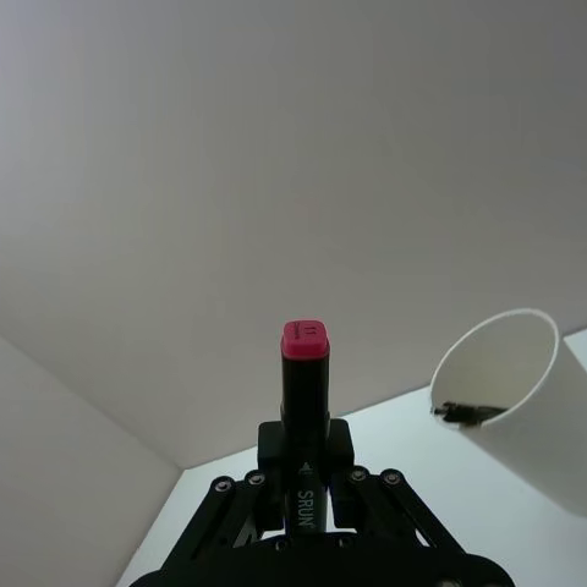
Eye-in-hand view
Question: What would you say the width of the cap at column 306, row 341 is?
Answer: 1.4 cm.

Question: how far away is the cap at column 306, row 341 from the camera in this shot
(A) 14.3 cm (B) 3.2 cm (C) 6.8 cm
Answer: (A) 14.3 cm

